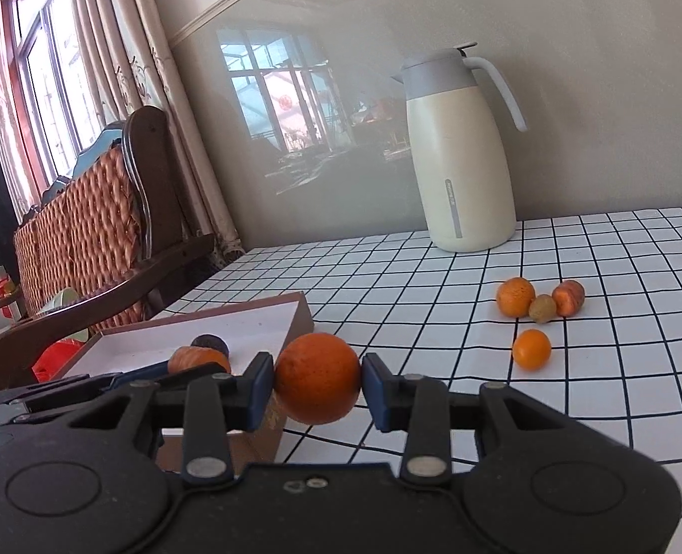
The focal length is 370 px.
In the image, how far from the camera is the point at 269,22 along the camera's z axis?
0.586 m

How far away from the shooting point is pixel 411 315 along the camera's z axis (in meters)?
0.386

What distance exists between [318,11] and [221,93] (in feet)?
0.940

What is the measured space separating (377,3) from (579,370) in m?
0.588

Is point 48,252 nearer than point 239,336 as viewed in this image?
No

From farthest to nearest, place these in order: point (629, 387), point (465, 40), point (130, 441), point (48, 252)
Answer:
point (48, 252) → point (465, 40) → point (629, 387) → point (130, 441)

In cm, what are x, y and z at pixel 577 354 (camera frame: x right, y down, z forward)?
(18.9, 6.2, 25.0)

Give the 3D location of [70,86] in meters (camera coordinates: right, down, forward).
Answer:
(-1.172, -0.840, 1.162)

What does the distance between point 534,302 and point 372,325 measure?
16.8cm

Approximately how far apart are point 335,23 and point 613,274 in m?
0.569

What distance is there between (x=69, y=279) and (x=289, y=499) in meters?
1.286

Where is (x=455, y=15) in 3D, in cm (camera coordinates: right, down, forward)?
(18.1, -39.7, 45.2)

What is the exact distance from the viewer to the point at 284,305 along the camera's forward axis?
0.409 meters

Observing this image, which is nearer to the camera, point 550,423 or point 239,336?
point 550,423

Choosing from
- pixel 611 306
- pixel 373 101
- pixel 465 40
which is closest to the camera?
pixel 611 306

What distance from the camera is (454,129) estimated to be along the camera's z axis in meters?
0.422

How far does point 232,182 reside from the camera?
2.642 feet

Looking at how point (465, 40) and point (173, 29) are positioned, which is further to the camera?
point (173, 29)

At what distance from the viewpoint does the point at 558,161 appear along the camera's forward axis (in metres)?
0.485

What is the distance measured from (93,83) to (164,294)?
646 millimetres

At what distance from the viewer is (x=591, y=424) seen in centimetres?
18.8

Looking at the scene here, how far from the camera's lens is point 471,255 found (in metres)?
0.473

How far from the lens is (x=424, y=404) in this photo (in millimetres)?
82
